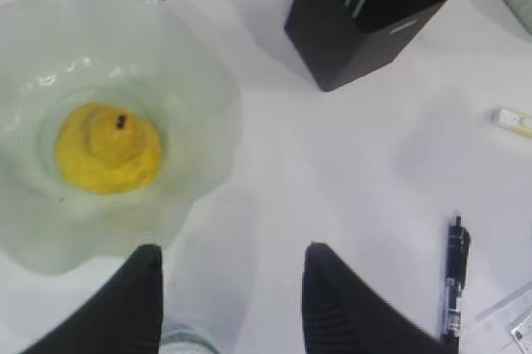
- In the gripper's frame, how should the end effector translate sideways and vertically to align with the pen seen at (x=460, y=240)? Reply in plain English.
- The alignment correction needed for the pen seen at (x=460, y=240) in the gripper's own frame is 18.2 cm right and 12.7 cm down.
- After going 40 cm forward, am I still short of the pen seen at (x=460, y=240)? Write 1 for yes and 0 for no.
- 0
